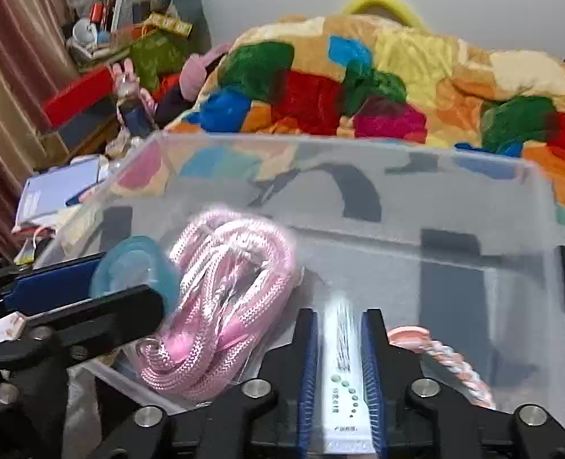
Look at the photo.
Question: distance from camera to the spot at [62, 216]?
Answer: Roughly 28.0 inches.

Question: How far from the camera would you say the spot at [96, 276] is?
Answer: Roughly 5.6 inches.

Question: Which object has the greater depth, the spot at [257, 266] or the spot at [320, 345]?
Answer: The spot at [257, 266].

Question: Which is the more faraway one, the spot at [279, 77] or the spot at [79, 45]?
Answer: The spot at [79, 45].

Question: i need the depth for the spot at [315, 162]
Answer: Roughly 7.9 inches.

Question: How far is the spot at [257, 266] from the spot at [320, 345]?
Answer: Roughly 3.5 inches.

